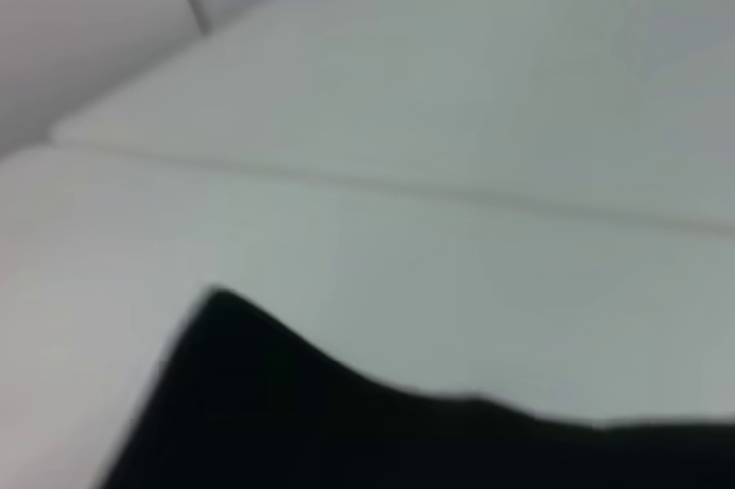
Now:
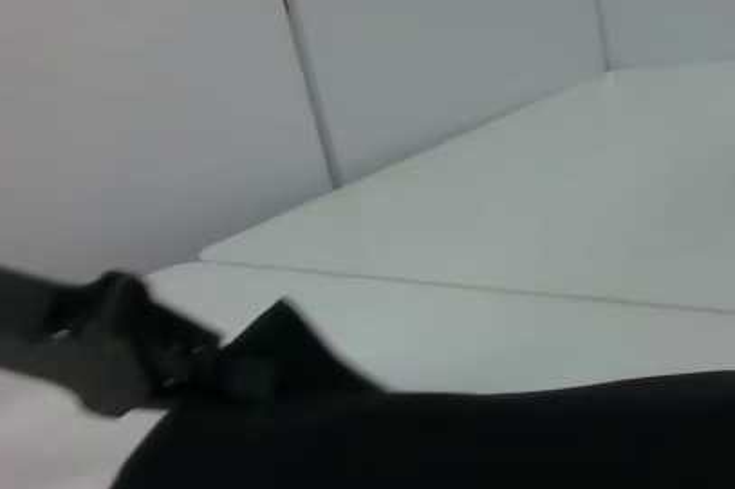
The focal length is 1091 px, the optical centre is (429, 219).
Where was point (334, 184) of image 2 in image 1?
[202, 28]
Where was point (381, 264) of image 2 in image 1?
[248, 141]
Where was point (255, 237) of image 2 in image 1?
[112, 103]
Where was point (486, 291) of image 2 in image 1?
[360, 181]
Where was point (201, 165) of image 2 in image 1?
[41, 20]
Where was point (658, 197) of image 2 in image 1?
[553, 38]
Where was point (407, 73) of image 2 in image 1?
out of view
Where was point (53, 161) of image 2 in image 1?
out of view
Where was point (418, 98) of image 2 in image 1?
out of view
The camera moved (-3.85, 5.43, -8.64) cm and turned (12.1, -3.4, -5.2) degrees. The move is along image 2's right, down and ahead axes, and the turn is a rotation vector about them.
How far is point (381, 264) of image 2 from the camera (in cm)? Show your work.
Same point in image 1: (248, 141)
Lens distortion: small
Corrected for the turn = (248, 141) rotated by (-12.1, 3.4, 5.2) degrees = (311, 359)
Shift in y = 359 − 264 = 95 px
Pixels from centre = 359 − 219 = 140 px
Depth = (focal length × move down − pixels from centre × move ahead) ÷ shift = (1091 × 5.43 − 140 × (-8.64)) ÷ 95 = (5924.13 − (-1209.6)) ÷ 95 = 7133.73 ÷ 95 = 75.1 cm
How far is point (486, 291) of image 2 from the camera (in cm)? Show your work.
Same point in image 1: (360, 181)
Lens distortion: small
Corrected for the turn = (360, 181) rotated by (-12.1, 3.4, 5.2) degrees = (418, 410)
Shift in y = 410 − 291 = 119 px
Pixels from centre = 410 − 219 = 191 px
Depth = (focal length × move down − pixels from centre × move ahead) ÷ shift = (1091 × 5.43 − 191 × (-8.64)) ÷ 119 = (5924.13 − (-1650.24)) ÷ 119 = 7574.37 ÷ 119 = 63.7 cm
